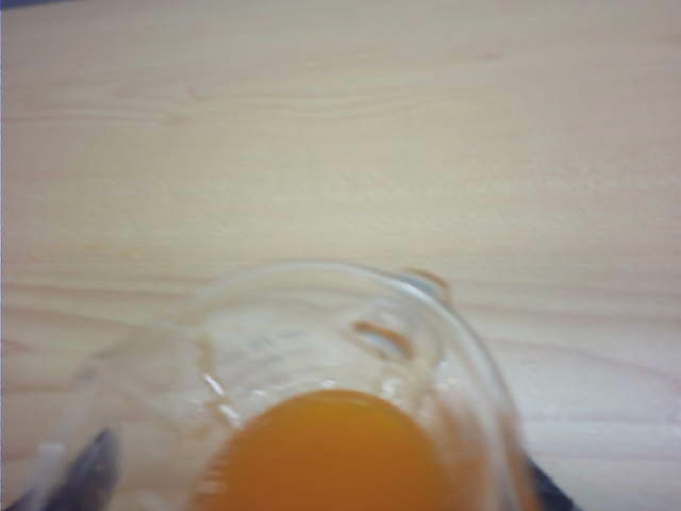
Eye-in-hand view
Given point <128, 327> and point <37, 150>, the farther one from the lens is point <37, 150>.
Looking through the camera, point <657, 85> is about 21.5 centimeters away.
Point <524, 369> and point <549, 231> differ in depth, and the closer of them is point <524, 369>.
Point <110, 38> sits 36.3 centimeters from the camera.
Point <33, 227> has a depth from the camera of 20.9 centimeters.
